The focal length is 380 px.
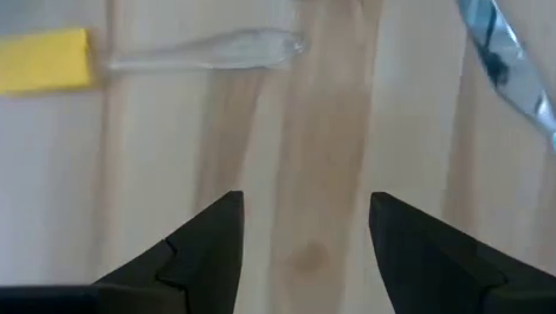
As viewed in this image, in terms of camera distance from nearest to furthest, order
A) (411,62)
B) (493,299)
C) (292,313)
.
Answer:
1. (493,299)
2. (411,62)
3. (292,313)

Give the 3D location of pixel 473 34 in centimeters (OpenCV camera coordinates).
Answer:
(9.9, -6.1, 19.1)

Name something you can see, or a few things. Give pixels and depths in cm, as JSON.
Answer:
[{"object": "patterned knife", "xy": [536, 102], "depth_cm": 19.2}]

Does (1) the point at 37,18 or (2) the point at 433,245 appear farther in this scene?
(1) the point at 37,18

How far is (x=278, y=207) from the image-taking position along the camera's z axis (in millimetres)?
210

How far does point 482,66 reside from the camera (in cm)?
19.2

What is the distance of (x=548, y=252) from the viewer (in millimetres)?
201

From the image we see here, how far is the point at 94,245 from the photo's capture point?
8.71 inches

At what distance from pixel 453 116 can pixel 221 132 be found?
4.78 inches

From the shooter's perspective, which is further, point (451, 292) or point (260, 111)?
point (260, 111)

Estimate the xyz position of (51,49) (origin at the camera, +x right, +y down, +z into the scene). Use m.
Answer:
(-0.124, -0.059, 0.204)

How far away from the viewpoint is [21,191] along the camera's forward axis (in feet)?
0.725

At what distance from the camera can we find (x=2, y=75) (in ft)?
0.681

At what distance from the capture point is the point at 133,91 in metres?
0.209

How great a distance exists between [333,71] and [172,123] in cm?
9.1

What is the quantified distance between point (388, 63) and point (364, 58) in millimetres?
12

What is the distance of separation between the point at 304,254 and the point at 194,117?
0.313 ft

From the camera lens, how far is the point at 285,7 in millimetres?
197
